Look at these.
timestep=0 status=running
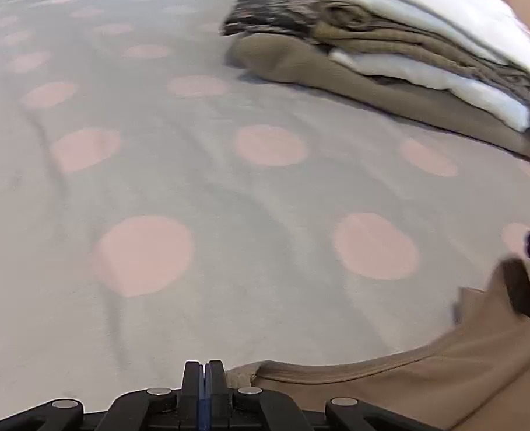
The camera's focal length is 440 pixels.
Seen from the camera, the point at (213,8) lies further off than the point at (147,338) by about 0.588 m.
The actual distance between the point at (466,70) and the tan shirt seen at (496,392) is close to 0.392 m.
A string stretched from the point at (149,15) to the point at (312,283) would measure 0.681 m.
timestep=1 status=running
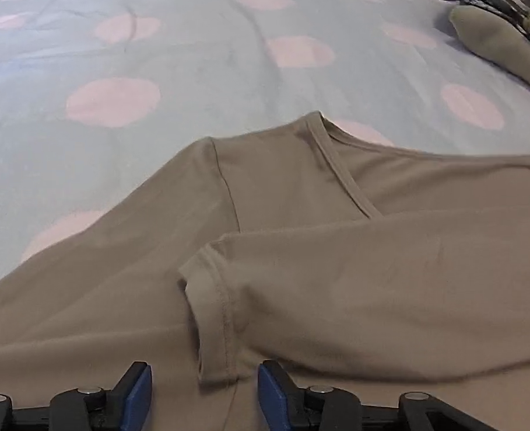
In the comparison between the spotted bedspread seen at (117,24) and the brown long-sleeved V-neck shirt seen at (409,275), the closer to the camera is the brown long-sleeved V-neck shirt.
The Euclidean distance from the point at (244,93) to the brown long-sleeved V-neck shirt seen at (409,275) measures 0.195 m.
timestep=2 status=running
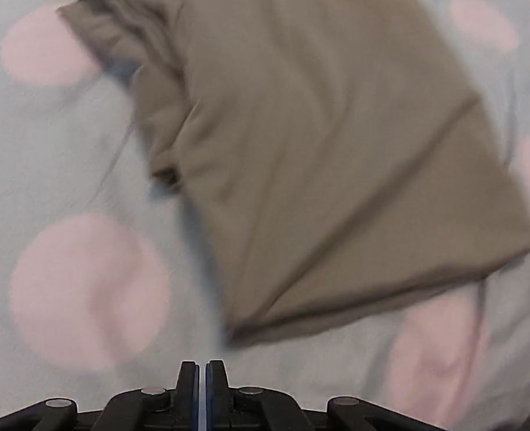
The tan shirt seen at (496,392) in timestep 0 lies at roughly 0.206 m from the camera.
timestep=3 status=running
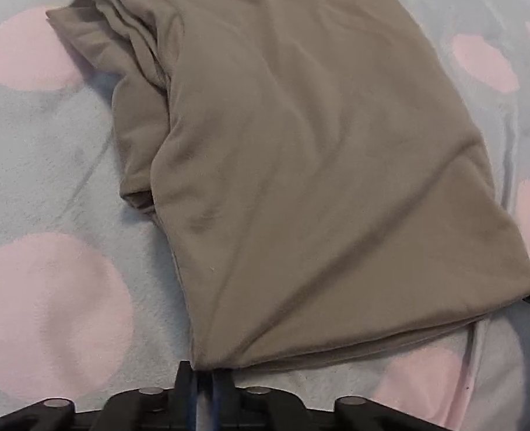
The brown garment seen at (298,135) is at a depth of 0.182 m.
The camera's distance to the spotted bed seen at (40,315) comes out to 0.161 m.
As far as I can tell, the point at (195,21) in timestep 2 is 0.219 m from the camera.
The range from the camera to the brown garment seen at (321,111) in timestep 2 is 0.213 m.
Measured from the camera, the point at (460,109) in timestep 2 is 0.247 m away.
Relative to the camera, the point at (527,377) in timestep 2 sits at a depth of 0.217 m.
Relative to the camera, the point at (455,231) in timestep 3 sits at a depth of 0.199 m.
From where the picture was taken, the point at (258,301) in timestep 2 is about 0.175 m away.
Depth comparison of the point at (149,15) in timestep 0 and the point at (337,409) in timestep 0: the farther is the point at (149,15) in timestep 0.
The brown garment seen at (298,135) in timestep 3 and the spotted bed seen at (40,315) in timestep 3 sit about 0.132 m from each other.
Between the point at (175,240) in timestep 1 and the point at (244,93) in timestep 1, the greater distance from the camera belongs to the point at (244,93) in timestep 1.
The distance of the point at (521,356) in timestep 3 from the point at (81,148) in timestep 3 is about 0.268 m.
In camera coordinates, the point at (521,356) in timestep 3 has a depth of 0.218 m.
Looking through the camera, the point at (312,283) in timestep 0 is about 0.295 m away.
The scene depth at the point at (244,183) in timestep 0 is 0.372 m.
